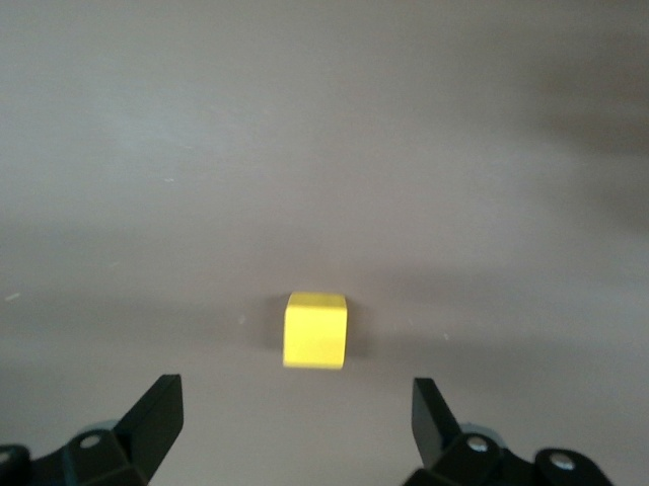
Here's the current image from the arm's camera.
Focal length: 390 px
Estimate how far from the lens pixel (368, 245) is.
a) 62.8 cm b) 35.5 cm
b)

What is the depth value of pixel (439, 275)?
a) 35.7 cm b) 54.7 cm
a)

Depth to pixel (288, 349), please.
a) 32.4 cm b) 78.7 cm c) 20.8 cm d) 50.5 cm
a)

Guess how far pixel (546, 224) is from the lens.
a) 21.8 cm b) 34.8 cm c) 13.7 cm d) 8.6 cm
b)

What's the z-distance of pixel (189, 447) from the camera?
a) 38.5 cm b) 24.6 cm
a)

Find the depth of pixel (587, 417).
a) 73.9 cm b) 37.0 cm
b)

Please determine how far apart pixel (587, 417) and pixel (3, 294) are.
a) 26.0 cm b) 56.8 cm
b)

